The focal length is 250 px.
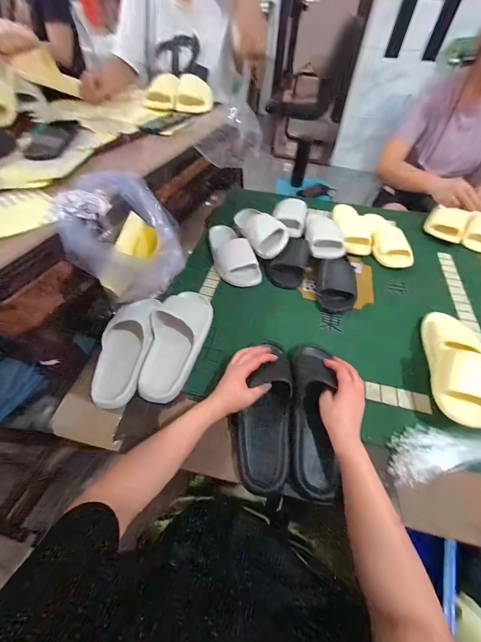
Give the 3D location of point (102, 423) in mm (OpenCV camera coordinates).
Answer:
(-296, 220, 544)

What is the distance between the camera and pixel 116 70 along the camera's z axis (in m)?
1.037

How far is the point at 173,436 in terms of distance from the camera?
0.406m

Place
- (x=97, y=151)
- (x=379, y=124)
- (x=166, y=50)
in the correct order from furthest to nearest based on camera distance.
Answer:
(x=379, y=124)
(x=166, y=50)
(x=97, y=151)

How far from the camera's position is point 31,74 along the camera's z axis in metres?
0.784

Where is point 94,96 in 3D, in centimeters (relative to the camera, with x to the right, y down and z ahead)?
(-47.0, -72.4, 81.4)

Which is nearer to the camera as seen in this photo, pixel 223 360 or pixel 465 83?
pixel 223 360

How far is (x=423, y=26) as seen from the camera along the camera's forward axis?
1.746 m

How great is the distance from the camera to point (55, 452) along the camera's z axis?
2.639 ft

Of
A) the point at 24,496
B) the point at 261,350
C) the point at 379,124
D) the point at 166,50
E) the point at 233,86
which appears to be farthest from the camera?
the point at 379,124

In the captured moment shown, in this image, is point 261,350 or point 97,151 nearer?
point 261,350

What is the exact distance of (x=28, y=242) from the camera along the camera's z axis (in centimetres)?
39.1

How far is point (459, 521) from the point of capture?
417 mm

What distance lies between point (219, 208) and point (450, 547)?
1164 mm

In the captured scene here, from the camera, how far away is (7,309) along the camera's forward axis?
0.387 m

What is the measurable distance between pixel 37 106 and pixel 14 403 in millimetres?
902

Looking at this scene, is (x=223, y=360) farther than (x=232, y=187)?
No

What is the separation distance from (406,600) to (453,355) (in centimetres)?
37.3

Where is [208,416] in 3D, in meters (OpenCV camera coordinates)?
(-0.055, 0.164, 0.433)

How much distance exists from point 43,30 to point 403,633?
2319mm

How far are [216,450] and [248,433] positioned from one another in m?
0.333

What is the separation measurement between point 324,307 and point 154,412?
18.42 inches

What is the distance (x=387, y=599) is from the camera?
30.8 cm
